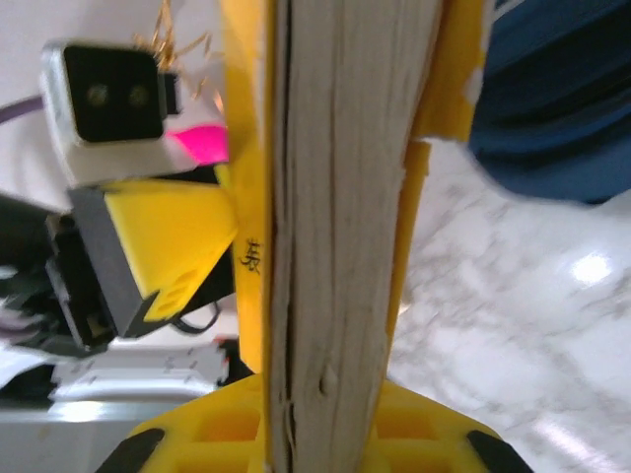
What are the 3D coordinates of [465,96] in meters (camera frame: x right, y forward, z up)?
(0.021, 0.055, 0.020)

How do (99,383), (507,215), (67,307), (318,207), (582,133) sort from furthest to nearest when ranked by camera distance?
(99,383) → (507,215) → (582,133) → (67,307) → (318,207)

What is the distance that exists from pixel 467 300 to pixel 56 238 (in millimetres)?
318

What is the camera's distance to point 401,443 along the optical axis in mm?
60

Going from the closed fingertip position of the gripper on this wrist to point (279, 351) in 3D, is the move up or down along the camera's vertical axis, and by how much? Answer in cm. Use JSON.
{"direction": "up", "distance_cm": 2.0}

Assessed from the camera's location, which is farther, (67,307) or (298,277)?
(67,307)

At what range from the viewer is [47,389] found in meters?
0.430

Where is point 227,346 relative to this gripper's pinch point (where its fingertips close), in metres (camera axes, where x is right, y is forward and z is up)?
(-0.116, 0.415, -0.104)

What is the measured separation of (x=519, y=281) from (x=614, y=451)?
4.85 inches

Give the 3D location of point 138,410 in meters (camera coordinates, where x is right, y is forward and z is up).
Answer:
(-0.209, 0.455, -0.202)

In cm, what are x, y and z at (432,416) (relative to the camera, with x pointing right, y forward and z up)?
(2.1, 6.9, -3.2)

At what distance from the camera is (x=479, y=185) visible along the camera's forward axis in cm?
36.4

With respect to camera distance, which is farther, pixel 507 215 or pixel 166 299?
pixel 507 215

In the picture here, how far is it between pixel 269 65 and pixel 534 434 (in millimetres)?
323

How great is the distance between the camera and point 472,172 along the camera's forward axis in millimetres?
375

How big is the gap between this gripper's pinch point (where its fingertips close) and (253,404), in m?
0.025

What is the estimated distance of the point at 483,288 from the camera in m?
0.340

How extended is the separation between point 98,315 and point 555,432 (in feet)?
0.963

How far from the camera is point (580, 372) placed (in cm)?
25.7

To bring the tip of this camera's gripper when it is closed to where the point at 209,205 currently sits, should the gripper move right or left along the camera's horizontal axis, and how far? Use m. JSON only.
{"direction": "left", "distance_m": 0.034}

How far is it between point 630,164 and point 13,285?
33.0cm

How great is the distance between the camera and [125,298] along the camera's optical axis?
0.417 feet

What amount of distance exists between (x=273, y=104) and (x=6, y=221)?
217 mm

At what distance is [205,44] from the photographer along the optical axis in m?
0.712

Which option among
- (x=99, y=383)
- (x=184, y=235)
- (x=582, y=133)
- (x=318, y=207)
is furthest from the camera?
(x=99, y=383)

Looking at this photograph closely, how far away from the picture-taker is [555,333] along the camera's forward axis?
10.85 inches

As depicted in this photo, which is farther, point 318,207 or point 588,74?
point 588,74
